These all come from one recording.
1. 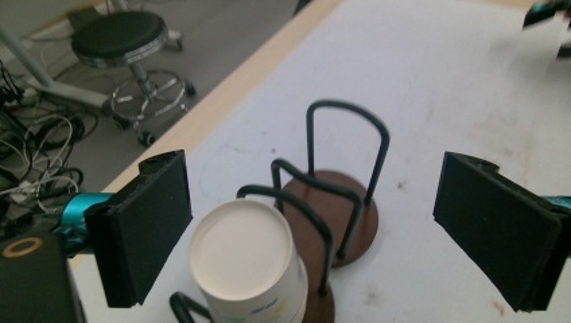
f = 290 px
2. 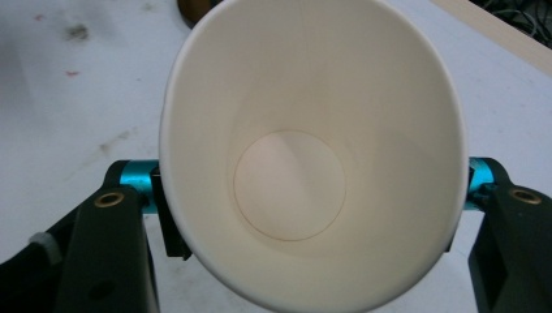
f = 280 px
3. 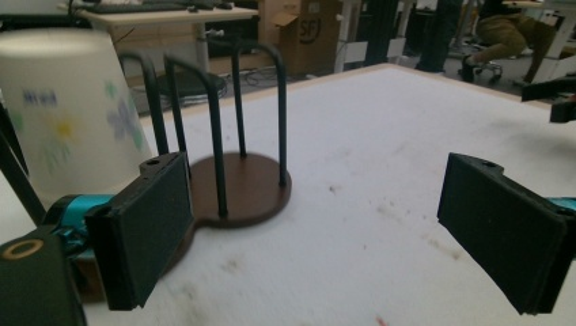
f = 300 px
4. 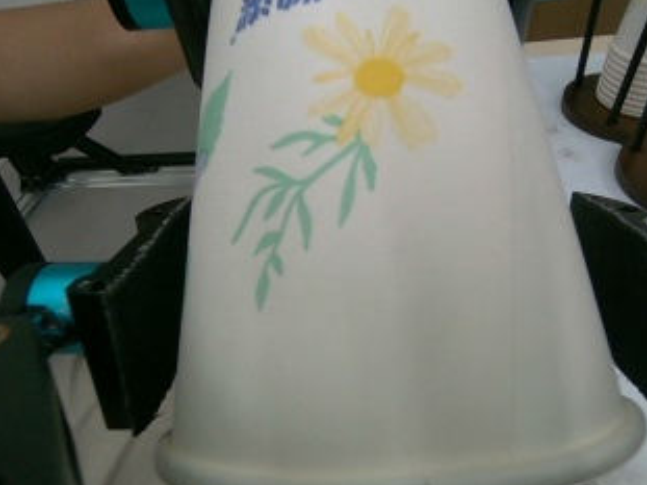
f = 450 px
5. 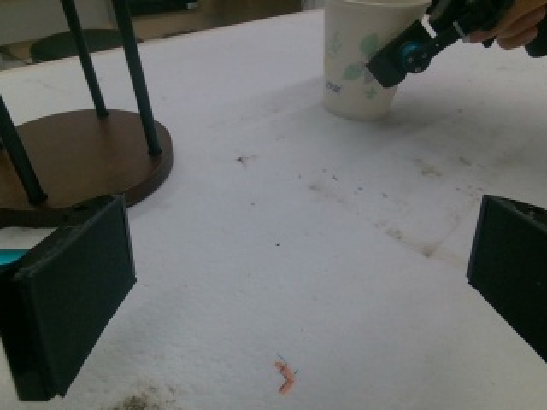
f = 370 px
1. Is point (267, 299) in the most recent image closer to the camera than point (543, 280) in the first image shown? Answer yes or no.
no
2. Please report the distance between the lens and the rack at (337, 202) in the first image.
0.316 m
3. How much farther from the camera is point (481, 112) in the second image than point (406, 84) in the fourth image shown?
0.182 m
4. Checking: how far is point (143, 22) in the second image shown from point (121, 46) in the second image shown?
0.038 m
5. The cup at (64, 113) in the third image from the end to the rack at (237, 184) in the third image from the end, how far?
0.151 m
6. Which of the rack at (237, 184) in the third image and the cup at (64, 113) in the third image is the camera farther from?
the rack
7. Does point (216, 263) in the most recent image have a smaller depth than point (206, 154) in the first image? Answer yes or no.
yes
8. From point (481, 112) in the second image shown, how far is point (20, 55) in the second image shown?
0.424 m
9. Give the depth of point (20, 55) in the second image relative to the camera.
0.267 m
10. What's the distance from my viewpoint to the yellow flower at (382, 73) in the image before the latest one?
0.061 m
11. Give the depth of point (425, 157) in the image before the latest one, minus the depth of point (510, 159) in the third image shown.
-0.308 m
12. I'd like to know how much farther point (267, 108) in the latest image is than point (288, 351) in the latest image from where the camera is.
0.158 m
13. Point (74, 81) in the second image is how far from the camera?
0.253 m
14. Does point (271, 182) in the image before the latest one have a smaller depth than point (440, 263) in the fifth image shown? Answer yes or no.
yes
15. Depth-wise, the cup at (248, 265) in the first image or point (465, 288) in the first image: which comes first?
the cup at (248, 265) in the first image
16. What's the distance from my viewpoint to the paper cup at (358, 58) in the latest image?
0.254 m
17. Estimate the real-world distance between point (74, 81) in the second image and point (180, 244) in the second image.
0.247 m
